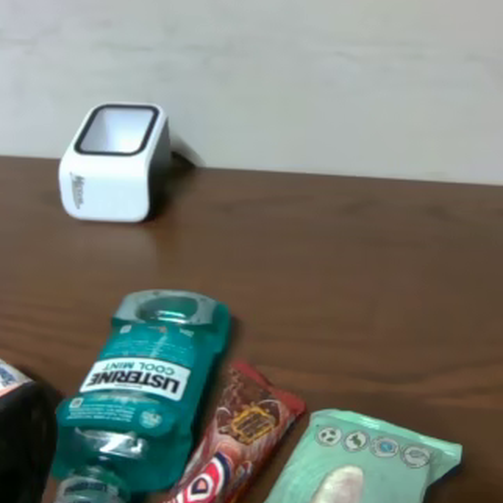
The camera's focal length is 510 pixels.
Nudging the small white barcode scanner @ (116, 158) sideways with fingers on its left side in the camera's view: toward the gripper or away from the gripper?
Toward the gripper.
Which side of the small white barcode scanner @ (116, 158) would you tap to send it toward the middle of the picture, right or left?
Left.
